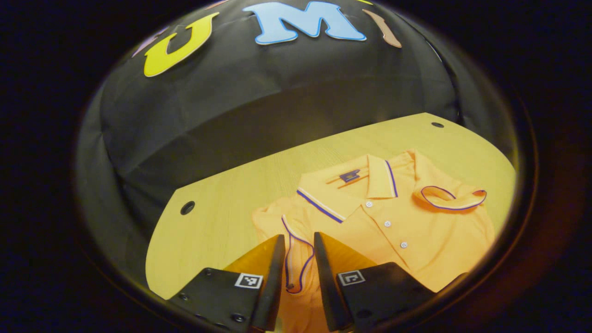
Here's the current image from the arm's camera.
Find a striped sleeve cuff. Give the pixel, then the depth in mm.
296,259, 144mm

